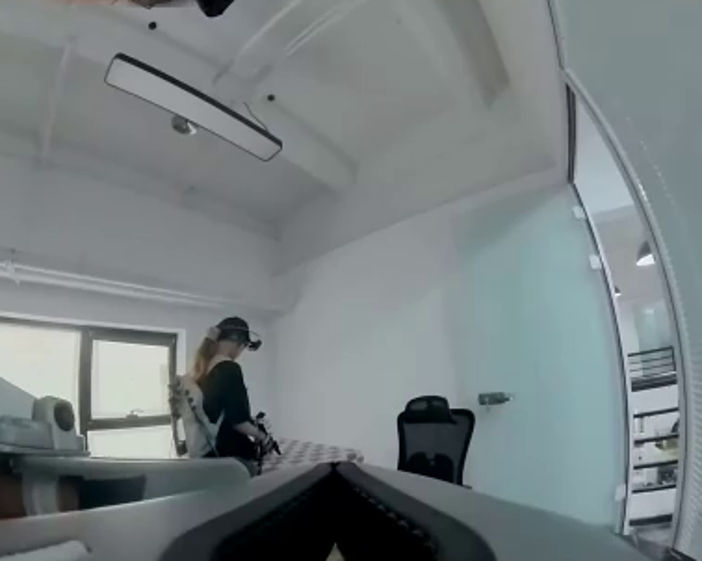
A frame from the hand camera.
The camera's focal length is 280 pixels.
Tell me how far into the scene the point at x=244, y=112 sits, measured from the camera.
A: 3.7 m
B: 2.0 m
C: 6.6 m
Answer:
B
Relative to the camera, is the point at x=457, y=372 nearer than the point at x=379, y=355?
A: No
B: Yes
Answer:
B
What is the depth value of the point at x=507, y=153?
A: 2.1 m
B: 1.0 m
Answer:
A
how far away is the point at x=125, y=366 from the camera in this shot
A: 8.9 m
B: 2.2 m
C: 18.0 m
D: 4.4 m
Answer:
B
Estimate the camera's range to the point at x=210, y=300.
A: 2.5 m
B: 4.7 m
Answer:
A
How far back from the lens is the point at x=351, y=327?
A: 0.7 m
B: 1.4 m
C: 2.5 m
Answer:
C
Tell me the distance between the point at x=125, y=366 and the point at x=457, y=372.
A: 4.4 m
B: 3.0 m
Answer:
B
